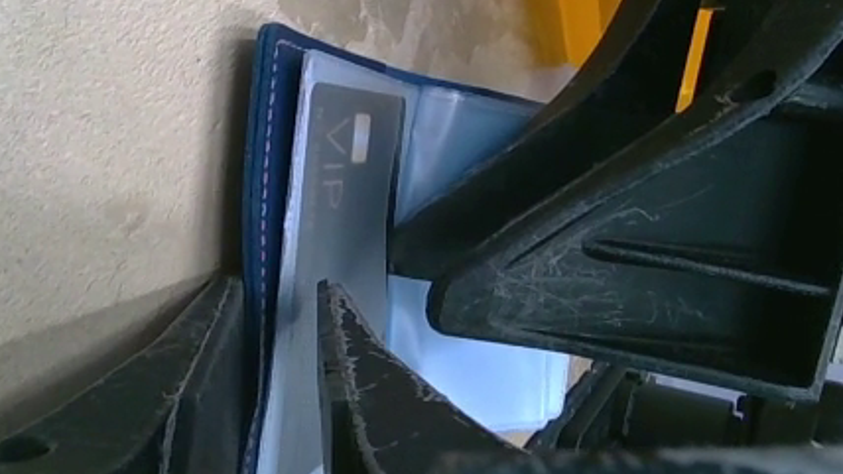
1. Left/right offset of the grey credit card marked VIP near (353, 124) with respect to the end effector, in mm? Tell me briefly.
Probably 16mm right.
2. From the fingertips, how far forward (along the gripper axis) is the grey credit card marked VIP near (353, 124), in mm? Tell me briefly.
40mm or so.
